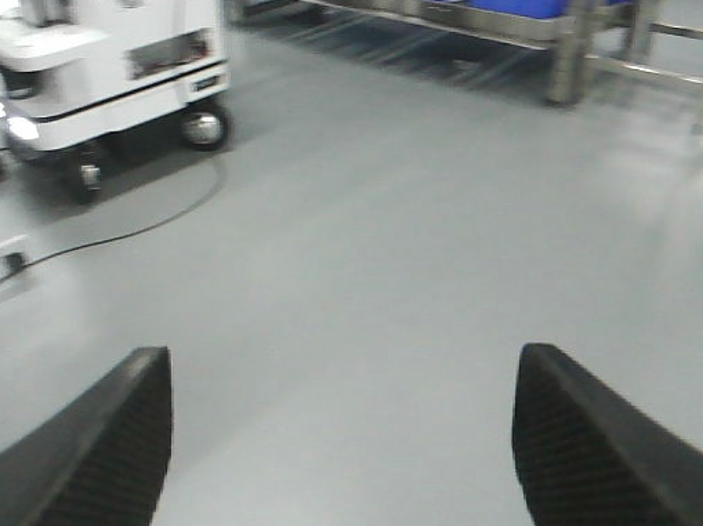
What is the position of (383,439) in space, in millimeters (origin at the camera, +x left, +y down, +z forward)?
(-64, 360, 1421)

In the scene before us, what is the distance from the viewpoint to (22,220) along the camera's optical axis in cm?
199.5

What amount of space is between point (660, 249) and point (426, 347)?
797mm

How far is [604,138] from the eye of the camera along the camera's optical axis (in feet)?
8.32

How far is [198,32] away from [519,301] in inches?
51.31

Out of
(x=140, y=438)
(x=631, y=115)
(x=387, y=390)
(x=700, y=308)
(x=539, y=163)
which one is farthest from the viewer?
(x=631, y=115)

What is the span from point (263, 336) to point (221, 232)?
456 mm

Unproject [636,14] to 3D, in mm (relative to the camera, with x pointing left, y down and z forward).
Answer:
(-1271, -1115, 3036)

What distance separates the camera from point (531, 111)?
2767 millimetres

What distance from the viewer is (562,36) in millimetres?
2631

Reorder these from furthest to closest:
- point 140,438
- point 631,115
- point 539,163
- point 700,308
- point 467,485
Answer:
point 631,115, point 539,163, point 700,308, point 467,485, point 140,438

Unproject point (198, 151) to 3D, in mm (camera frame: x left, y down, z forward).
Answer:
(523, -382, 2305)

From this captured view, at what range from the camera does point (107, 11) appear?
1868mm

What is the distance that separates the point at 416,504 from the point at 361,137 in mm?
1413

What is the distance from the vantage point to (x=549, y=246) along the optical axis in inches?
77.58

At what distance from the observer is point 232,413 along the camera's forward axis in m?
1.35

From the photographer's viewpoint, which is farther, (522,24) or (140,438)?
(522,24)

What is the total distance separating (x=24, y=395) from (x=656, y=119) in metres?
2.38

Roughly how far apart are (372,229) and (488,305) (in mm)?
375

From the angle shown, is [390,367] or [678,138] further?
[678,138]

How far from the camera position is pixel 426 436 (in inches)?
56.00

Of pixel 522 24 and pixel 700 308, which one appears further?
pixel 522 24

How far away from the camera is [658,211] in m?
2.11
